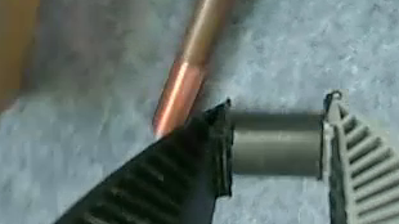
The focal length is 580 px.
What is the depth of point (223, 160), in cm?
11.8
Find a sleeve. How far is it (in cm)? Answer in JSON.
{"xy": [275, 149], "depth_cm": 11.5}
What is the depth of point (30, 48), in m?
0.177
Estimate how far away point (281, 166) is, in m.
0.116
